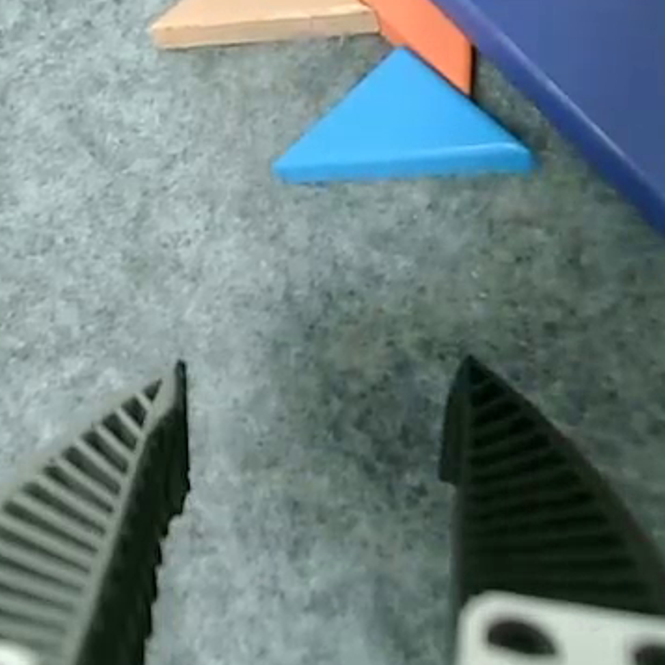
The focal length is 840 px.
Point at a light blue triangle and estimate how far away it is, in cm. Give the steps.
Pixel: (405, 123)
Endpoints: (397, 49), (404, 177)
Apparent size = √((404 − 397)² + (177 − 49)²) = 128 px
Physical size ≈ 2.3 cm
Distance from the camera = focal length × physical size / apparent size = 840 × 2.3 / 128 = 15.1 cm
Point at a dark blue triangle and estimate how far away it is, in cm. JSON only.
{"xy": [591, 40], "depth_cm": 13.3}
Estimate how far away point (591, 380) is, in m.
0.132
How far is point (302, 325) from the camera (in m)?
0.148
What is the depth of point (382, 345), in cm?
14.3
